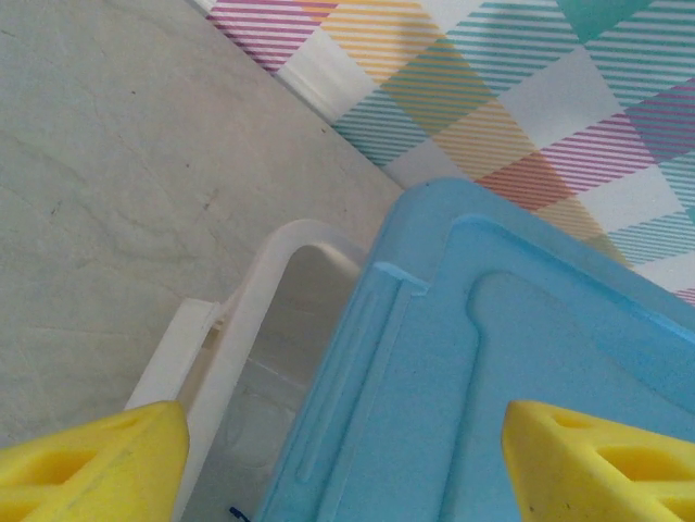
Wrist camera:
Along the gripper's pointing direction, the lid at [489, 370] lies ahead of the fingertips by 66 millimetres.
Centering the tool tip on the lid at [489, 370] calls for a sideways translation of 59 millimetres right.
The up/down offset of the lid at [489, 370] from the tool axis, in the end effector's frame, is 41 millimetres down.
